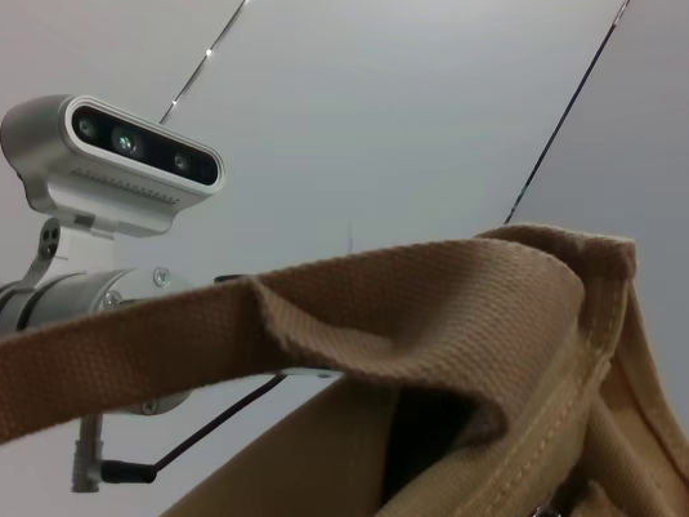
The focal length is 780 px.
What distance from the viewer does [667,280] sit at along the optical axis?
705 millimetres

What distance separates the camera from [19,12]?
73.4 centimetres

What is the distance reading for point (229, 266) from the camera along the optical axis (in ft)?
2.72

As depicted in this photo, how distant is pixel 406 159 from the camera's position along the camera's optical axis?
0.90 m

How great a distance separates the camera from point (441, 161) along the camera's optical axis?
0.92 m

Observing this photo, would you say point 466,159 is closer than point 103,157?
No

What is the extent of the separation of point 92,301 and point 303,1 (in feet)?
2.12

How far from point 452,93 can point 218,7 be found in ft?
0.94

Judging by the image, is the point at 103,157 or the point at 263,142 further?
the point at 263,142

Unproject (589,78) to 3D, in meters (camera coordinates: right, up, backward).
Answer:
(0.303, 0.224, -0.959)

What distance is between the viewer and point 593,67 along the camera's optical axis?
96.3cm

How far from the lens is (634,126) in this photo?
84.9 centimetres

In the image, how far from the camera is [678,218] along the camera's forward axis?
73.3cm

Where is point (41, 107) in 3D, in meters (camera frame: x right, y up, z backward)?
(-0.109, 0.054, -0.285)

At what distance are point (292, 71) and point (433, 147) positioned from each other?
7.41 inches

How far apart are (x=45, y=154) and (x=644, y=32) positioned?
82.4 centimetres

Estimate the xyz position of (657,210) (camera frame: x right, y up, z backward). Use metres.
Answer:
(0.306, 0.047, -0.758)

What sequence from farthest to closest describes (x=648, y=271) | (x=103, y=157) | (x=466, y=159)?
(x=466, y=159) > (x=648, y=271) > (x=103, y=157)

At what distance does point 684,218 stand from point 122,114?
588mm

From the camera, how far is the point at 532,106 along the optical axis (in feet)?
3.13

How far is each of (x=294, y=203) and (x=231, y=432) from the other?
0.829ft

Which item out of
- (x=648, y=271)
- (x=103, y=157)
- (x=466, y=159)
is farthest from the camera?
(x=466, y=159)

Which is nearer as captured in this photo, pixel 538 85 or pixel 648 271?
pixel 648 271
